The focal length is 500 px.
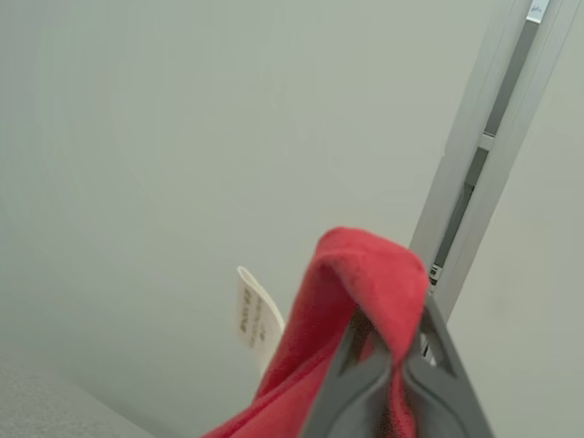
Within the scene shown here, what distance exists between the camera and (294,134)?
2.276 feet

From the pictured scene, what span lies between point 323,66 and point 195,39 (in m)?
0.21

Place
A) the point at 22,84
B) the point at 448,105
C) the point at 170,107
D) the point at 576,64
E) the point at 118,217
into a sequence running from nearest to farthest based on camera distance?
the point at 576,64, the point at 448,105, the point at 170,107, the point at 118,217, the point at 22,84

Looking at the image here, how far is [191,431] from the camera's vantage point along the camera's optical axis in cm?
81.6

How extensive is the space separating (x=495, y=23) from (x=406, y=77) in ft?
0.39

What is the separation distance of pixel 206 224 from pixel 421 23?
41.0cm

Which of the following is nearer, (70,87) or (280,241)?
(280,241)

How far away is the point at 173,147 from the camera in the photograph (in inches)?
31.25

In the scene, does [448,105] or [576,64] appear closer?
[576,64]

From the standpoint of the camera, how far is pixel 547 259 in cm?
54.4

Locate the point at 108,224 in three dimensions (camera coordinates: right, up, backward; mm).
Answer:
(-292, -11, -868)

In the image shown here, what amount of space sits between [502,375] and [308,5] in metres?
0.54

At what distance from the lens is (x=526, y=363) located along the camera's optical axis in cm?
56.1

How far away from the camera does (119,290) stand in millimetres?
868

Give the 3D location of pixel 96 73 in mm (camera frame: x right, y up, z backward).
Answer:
(-301, 226, -856)

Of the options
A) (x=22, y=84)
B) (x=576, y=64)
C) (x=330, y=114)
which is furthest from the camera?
(x=22, y=84)

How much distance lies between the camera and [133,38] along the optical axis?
814 mm

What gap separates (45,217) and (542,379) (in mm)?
838

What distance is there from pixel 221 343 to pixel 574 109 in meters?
0.58

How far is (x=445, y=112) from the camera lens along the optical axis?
59.1 cm

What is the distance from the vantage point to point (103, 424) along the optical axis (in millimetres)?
518

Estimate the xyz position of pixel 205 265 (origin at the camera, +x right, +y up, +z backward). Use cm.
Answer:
(-12.8, -7.2, -78.1)
